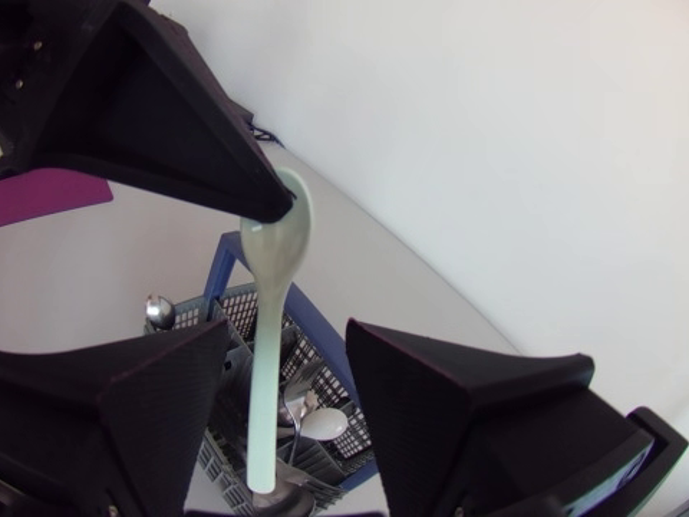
Q1. In the actual world, the pale green spoon at x=276, y=247 is how far from the basket at x=312, y=341? (in m)
A1. approx 0.111 meters

Q2. What depth does the camera see the basket at x=312, y=341 at? (in m)
A2. It's roughly 0.202 meters from the lens.

Q3. Taking the pale green spoon at x=276, y=247 as the closer one, how much farther is the spot at pixel x=300, y=335? (in m)
A3. 0.232 meters, approximately.

Q4. Is the spot at pixel x=560, y=213 or the spot at pixel x=217, y=177 the nearer one?
A4. I'd say the spot at pixel x=217, y=177.

Q5. Which is closer to the camera if you compare the spot at pixel x=299, y=420 and the spot at pixel x=490, y=150?
A5. I'd say the spot at pixel x=299, y=420.

Q6. What's the distance between the spot at pixel x=414, y=36 and the spot at pixel x=560, y=213? (in m)
A6. About 0.507 meters apart.

Q7. Is the camera more than 1 meter away from the spot at pixel x=414, y=36? Write 1 for yes and 0 for no.
A7. 0

Q8. Range to the spot at pixel x=488, y=217? (in m)
A8. It's roughly 0.658 meters from the lens.

